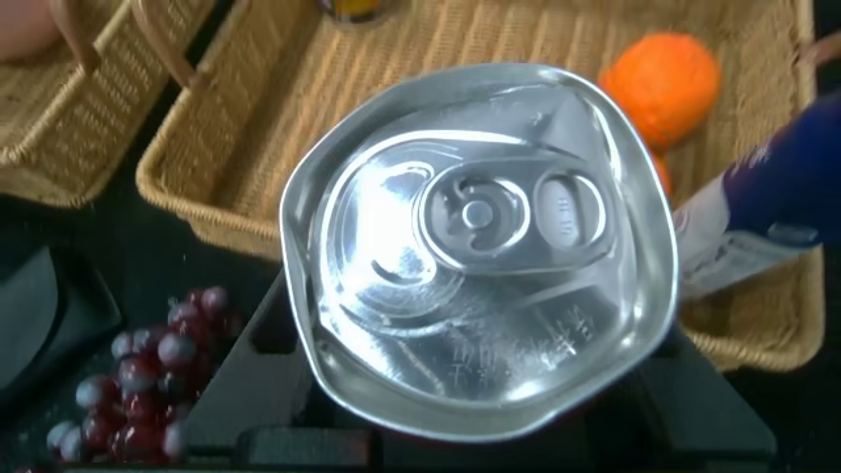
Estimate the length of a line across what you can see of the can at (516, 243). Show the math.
Real span ≈ 8.6 cm
Endpoints: (292, 303), (666, 204)
Span in pixels = √((666 − 292)² + (303 − 204)²) = 387 px
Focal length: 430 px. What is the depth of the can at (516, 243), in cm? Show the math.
Depth = focal length × real span ÷ span in pixels = 430 × 8.6 ÷ 387 = 9.6 cm
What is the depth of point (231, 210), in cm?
33.0
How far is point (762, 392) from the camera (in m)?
0.257
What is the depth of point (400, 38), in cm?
37.9
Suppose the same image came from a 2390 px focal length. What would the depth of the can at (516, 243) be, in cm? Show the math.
Depth = focal length × real span ÷ span in pixels = 2390 × 8.6 ÷ 387 = 53.1 cm
